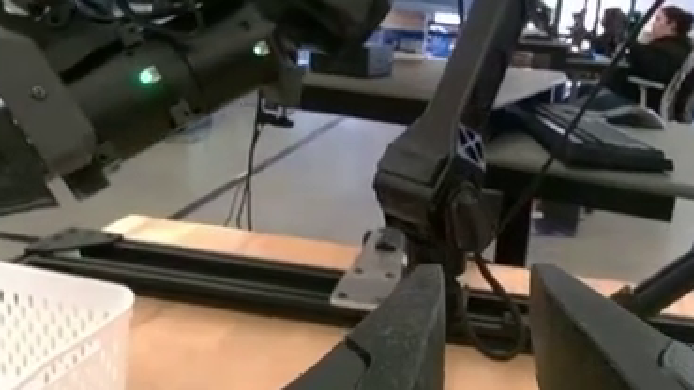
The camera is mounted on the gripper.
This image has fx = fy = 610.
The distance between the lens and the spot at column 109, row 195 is 3412 millimeters.
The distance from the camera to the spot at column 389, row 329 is 79 millimeters.
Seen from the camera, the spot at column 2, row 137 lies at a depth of 286 millimeters.
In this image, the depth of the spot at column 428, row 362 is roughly 74 millimeters.
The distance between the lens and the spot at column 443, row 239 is 510 millimeters.
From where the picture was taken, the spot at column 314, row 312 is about 533 millimeters away.
